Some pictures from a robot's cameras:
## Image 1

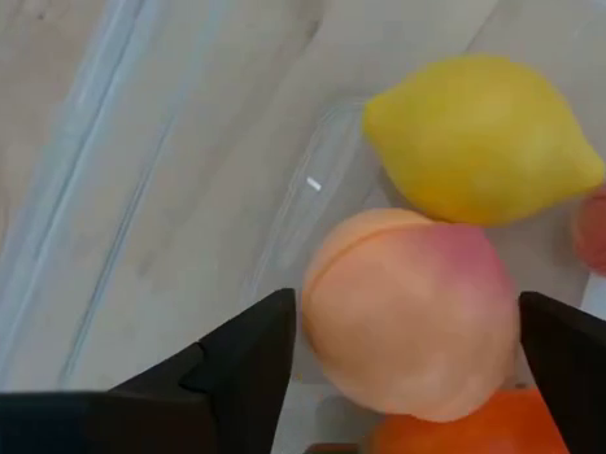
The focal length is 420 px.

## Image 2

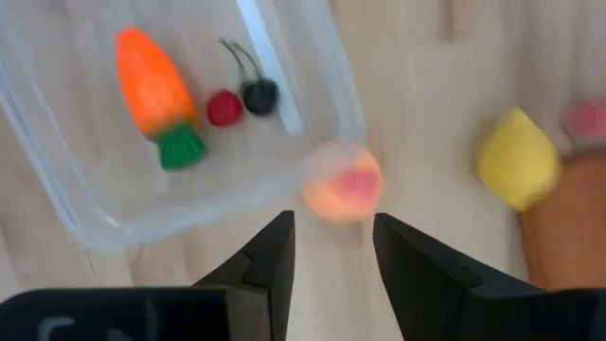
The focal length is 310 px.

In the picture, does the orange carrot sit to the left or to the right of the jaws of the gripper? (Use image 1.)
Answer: right
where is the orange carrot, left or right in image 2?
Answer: left
